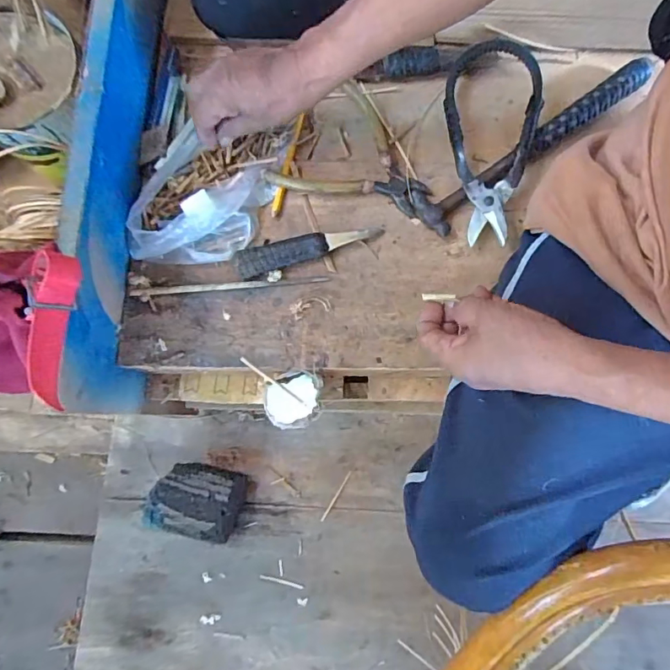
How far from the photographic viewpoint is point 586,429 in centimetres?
33.9

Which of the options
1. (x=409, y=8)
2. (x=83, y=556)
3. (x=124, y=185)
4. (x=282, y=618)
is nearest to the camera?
(x=409, y=8)

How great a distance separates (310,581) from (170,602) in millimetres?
194

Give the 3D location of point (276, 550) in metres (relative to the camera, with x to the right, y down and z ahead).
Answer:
(-0.079, 0.304, 0.709)

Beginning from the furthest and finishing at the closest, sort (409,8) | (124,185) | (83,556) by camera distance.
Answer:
(83,556), (124,185), (409,8)

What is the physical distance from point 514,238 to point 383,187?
143mm

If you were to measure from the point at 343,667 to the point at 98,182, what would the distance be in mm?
667

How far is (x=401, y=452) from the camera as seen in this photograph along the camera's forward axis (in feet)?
2.338

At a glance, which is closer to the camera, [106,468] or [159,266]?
[159,266]

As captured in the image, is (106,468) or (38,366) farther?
(106,468)

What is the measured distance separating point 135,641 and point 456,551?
56.9 cm

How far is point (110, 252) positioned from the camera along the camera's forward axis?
45.2 cm

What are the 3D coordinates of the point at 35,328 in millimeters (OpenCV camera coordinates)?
(-208, -6, 361)

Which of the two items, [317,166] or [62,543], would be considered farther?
[62,543]

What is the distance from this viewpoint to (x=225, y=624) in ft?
2.290

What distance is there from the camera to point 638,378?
0.263 m

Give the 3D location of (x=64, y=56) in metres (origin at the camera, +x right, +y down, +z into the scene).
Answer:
(-0.341, -0.357, 0.632)

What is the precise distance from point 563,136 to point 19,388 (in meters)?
0.580

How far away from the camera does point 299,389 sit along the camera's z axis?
0.475 m

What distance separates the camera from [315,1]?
17.68 inches

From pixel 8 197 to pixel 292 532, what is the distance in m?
0.616

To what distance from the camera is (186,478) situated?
68.8 centimetres

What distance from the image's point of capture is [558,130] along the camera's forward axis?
0.463 meters
